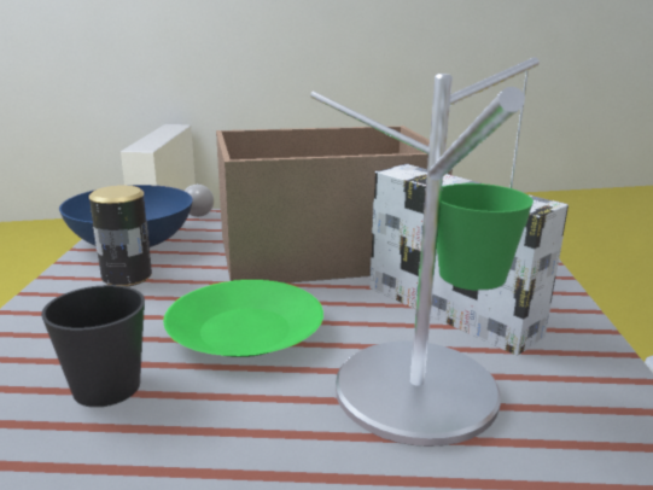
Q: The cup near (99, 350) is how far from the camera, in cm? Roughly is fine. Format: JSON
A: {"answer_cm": 52}
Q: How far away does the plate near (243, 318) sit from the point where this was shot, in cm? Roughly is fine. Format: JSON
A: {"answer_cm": 70}
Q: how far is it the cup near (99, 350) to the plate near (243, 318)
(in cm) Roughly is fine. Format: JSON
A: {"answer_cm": 21}
